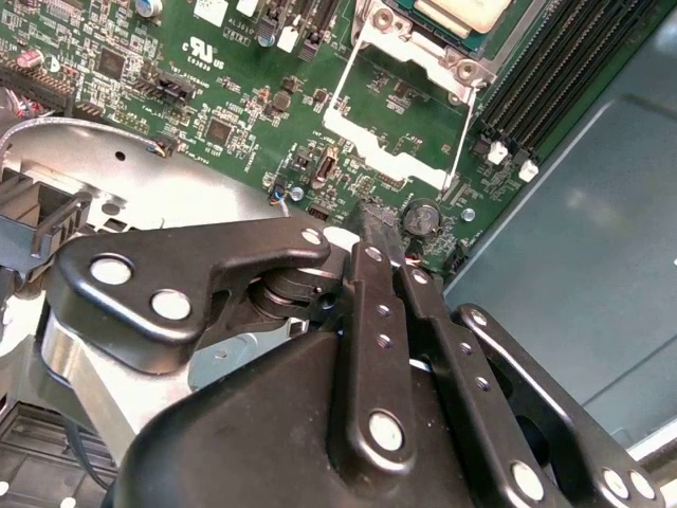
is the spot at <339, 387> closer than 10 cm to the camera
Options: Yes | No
Yes
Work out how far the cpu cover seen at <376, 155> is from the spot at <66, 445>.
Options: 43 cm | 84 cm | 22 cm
22 cm
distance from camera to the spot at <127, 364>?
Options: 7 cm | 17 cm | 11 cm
7 cm
